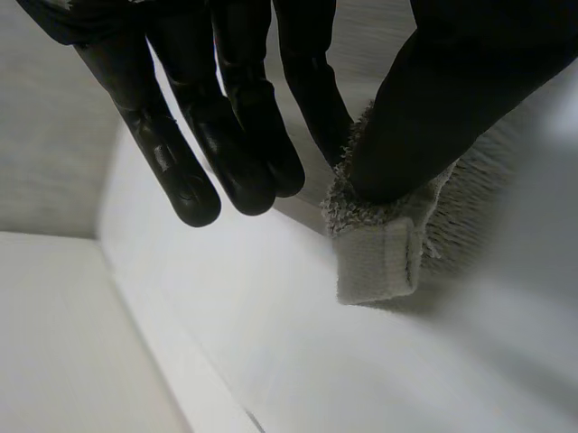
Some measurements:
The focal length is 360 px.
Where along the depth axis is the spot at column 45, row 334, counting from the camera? roughly 0.400m
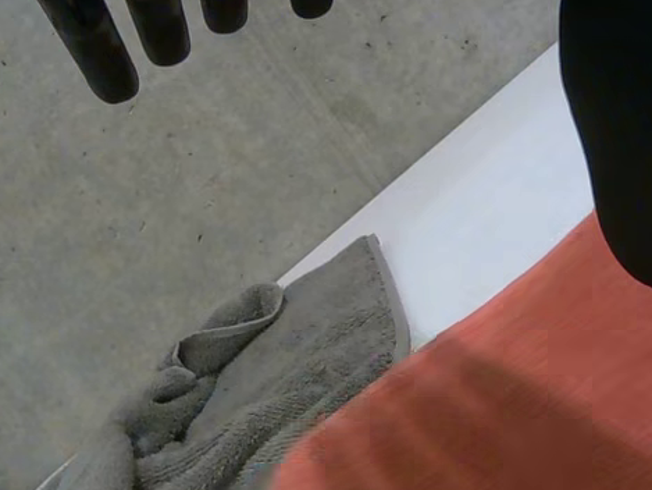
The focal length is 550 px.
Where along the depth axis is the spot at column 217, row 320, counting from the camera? roughly 0.475m
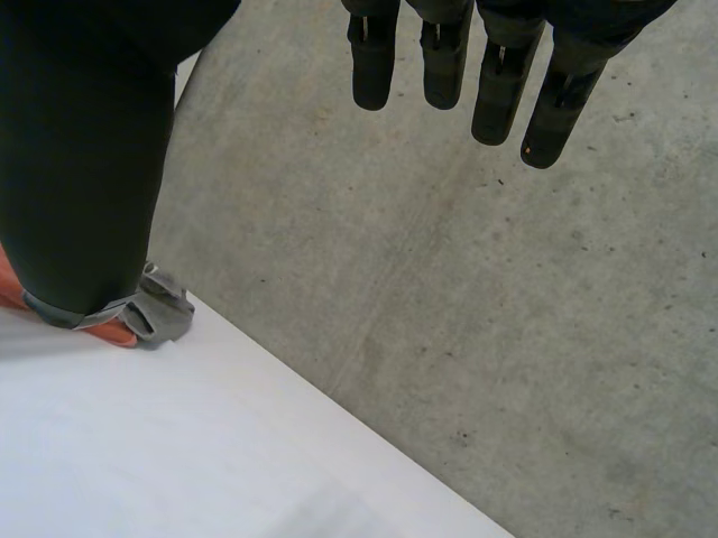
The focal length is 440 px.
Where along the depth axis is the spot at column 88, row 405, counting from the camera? roughly 0.429m
